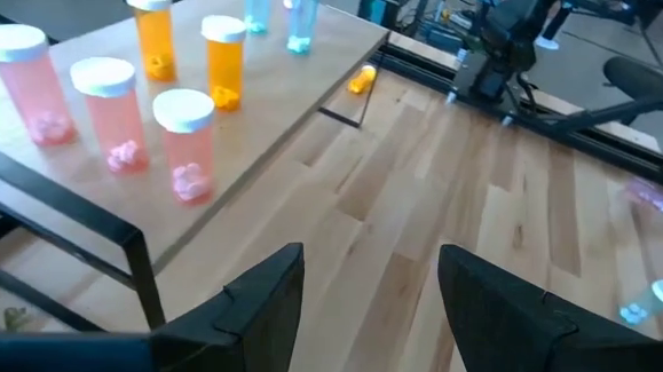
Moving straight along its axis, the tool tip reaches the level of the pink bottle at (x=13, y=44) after 9.7 cm.
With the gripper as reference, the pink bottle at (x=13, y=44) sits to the left.
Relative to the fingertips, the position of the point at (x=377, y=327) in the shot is lower.
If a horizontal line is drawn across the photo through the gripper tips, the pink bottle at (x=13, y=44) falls above it.
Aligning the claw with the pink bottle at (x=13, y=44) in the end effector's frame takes 17.2 cm to the left and 6.5 cm up.
